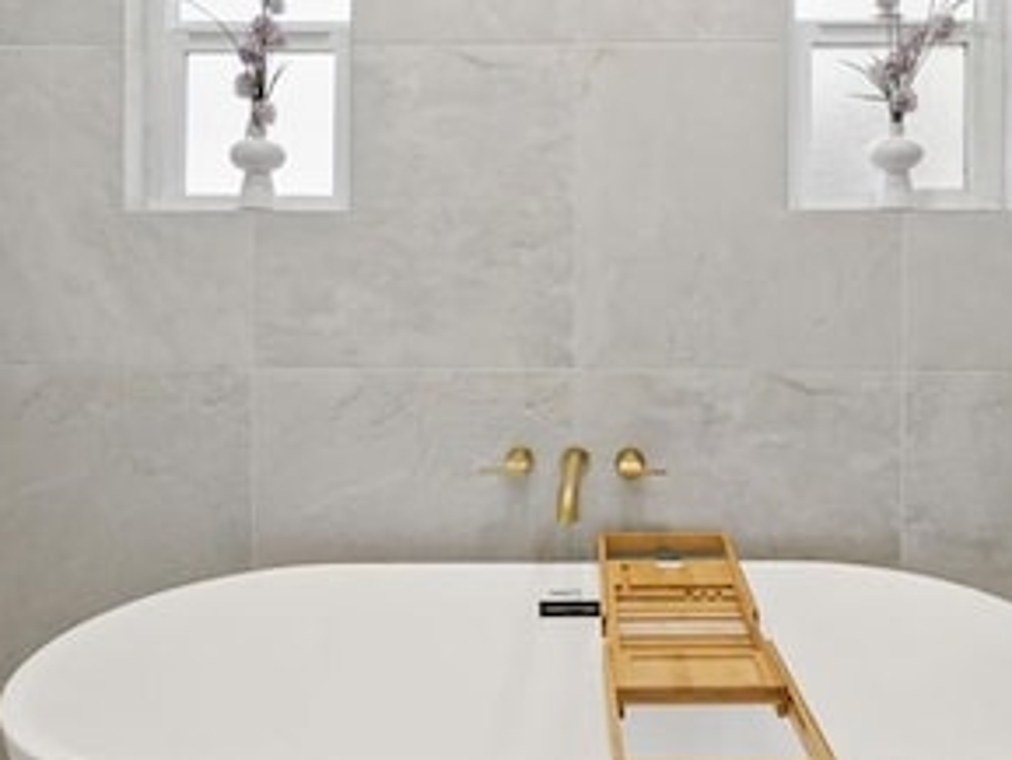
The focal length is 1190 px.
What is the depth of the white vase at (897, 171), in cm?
235.9
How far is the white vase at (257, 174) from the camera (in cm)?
239.1
